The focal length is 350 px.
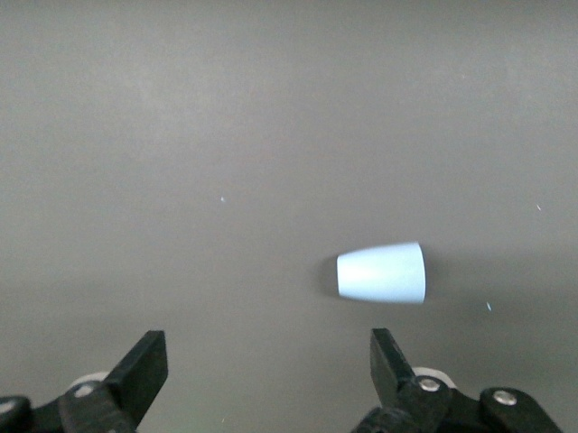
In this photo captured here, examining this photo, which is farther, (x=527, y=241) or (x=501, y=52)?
(x=527, y=241)

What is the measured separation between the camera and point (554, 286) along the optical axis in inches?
19.26

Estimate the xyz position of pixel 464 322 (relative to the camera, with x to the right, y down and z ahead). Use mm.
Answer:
(251, 149, 506)

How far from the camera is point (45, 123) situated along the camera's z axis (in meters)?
0.493

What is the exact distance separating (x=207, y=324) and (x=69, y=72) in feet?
1.338

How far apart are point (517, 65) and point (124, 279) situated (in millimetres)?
621

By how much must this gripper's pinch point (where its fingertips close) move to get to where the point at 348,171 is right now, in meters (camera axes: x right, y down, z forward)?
(0.088, -0.129, 0.318)

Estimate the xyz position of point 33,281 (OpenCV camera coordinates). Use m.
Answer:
(-0.397, 0.095, 0.533)

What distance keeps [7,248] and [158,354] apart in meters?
0.537

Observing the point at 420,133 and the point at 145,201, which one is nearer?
the point at 420,133

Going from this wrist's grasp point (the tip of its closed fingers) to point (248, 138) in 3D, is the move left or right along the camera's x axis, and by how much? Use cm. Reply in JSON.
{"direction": "left", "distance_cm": 4.9}

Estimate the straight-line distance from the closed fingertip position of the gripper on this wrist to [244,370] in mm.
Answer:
413

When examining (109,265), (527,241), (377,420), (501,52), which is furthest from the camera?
(109,265)

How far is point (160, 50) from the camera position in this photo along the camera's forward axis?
47.0cm

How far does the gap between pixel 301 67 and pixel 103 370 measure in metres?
0.547

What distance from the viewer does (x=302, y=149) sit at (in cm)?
48.1

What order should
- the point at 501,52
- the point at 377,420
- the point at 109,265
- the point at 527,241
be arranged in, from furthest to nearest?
the point at 109,265
the point at 527,241
the point at 501,52
the point at 377,420

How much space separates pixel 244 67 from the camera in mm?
468

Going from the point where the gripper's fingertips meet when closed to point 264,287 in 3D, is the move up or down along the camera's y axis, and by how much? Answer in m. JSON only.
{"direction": "down", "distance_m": 0.036}

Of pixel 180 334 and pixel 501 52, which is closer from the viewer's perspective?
pixel 501 52

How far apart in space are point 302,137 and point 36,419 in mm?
423

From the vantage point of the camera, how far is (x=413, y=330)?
0.512 metres

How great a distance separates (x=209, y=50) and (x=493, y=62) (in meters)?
0.373

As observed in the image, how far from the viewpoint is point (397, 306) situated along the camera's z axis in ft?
1.669

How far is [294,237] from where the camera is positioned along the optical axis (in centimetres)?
50.1

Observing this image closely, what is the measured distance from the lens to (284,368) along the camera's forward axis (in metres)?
0.532

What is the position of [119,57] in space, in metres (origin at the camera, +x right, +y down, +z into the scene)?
(-0.235, -0.223, 0.474)
